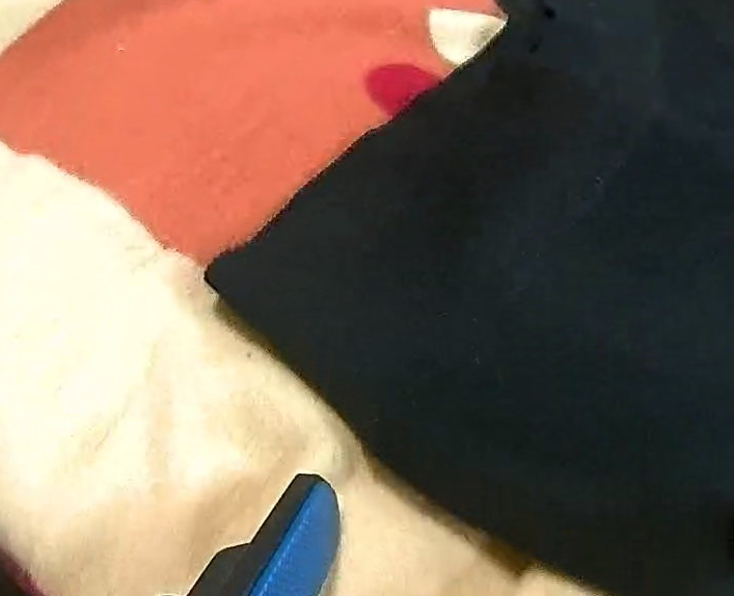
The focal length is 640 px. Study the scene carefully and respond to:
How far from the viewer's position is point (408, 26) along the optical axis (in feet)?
0.676

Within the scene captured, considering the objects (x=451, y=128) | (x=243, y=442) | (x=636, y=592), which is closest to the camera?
(x=636, y=592)

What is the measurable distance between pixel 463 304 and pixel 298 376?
40 millimetres

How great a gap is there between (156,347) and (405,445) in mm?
59

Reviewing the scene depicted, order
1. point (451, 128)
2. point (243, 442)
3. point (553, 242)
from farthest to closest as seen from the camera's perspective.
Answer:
point (451, 128), point (553, 242), point (243, 442)

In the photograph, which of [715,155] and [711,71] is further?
[711,71]

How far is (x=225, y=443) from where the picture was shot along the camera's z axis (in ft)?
0.422

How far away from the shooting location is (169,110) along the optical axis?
0.558 feet

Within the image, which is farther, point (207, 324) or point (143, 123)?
point (143, 123)

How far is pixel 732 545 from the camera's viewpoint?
4.35 inches

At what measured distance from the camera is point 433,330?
139mm

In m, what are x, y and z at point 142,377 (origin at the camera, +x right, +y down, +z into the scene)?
(-0.049, 0.016, 0.132)

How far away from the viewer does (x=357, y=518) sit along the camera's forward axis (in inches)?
4.79

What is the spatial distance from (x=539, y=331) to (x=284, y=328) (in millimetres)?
56

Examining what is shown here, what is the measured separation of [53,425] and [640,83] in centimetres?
19.3

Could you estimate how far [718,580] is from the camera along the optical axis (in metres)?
0.107

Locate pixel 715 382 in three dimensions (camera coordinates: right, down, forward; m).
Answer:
(0.080, 0.020, 0.131)

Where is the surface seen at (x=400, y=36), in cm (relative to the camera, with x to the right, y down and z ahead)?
(0.7, -8.7, 20.3)

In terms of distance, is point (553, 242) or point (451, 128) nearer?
point (553, 242)

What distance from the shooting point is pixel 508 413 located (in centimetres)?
12.9

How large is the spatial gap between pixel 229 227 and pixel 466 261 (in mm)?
59

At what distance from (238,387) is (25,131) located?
9.8 cm

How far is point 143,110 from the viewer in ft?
0.552
